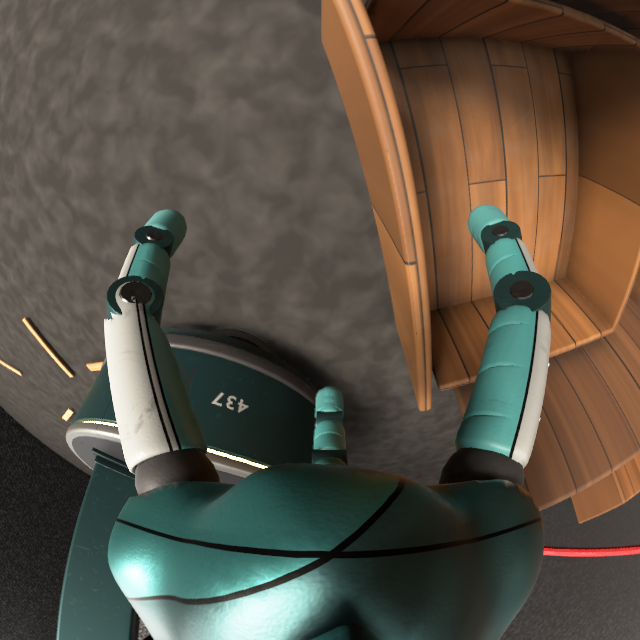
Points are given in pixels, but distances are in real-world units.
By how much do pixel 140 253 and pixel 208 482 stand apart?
0.077 m

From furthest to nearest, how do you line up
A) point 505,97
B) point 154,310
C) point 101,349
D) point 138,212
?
point 101,349, point 138,212, point 505,97, point 154,310

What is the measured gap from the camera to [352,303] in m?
0.434

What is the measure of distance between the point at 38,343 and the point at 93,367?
24.8 centimetres

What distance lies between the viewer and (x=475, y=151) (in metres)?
0.221

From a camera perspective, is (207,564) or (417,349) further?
(417,349)

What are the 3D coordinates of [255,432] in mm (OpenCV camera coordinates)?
(-82, 143, 332)

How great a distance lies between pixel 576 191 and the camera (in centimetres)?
22.6

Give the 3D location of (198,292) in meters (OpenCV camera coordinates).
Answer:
(-0.195, -0.044, 0.421)

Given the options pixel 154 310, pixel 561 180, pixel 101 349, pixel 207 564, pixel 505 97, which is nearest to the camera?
pixel 207 564

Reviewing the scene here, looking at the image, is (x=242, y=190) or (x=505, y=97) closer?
(x=505, y=97)

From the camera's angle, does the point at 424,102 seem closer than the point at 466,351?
Yes

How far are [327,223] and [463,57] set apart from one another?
0.263m

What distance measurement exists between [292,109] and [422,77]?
0.149 m

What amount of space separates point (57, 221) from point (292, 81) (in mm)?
446

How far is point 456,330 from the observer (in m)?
0.314

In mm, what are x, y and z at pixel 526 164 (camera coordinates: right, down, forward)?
(230, -174, 220)

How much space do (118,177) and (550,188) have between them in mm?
569

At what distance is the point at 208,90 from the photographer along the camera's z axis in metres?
0.234

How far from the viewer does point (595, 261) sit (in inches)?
9.10

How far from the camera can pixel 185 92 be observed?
23.1 centimetres

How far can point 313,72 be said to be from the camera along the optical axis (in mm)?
228

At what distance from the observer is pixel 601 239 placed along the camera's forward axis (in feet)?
0.686
